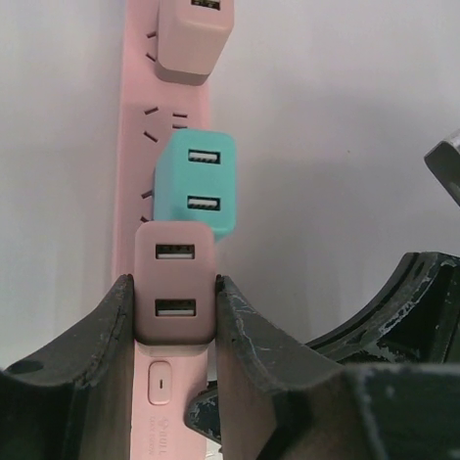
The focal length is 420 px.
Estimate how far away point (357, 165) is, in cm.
26.2
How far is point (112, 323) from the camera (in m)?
0.101
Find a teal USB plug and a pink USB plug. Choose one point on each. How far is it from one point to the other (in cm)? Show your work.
Teal USB plug: at (194, 184), depth ≈ 14.3 cm
Pink USB plug: at (192, 33), depth ≈ 17.0 cm
Gap in the image plane ≈ 6.5 cm
Depth gap = 17.0 - 14.3 = 2.7 cm
Straight-line distance = √(gap in the image plane² + depth gap²) = √(6.5² + 2.7²) = 7.0 cm
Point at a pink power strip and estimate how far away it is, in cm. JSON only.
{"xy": [132, 186], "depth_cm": 18.9}
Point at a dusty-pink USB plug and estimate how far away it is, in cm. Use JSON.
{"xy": [173, 279], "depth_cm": 12.8}
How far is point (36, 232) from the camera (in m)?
0.209
